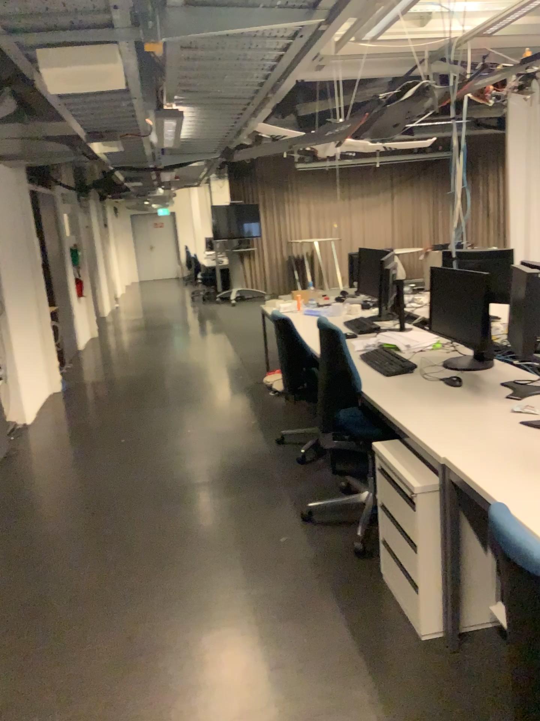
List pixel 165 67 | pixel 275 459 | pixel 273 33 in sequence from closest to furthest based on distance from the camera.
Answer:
pixel 273 33, pixel 165 67, pixel 275 459

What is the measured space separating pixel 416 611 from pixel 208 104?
262 centimetres

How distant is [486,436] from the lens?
6.98 feet

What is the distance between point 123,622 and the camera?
241 centimetres

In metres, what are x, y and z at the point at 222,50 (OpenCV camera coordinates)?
(-0.17, -1.11, 2.21)

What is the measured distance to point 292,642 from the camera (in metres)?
2.22

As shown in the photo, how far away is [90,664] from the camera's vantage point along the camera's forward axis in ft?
7.21

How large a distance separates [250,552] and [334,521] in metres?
0.45

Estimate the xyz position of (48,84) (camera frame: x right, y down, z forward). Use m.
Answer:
(-0.75, -0.91, 2.04)

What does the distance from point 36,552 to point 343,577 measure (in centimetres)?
154

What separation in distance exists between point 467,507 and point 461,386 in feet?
3.31

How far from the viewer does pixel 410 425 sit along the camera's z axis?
2.30 m

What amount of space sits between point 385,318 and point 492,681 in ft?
9.44

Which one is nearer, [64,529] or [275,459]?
[64,529]

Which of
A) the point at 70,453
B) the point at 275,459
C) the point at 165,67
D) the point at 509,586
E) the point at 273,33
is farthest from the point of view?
the point at 70,453

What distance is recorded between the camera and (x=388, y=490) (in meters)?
2.35

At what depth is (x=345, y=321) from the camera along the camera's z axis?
447 cm

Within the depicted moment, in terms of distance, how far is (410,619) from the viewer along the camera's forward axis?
2.26 metres

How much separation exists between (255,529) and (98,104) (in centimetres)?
218

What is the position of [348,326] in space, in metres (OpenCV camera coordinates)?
(0.56, -0.18, 4.24)

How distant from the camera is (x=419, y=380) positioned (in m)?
2.88

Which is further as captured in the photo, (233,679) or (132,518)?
(132,518)

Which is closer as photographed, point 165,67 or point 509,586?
point 509,586
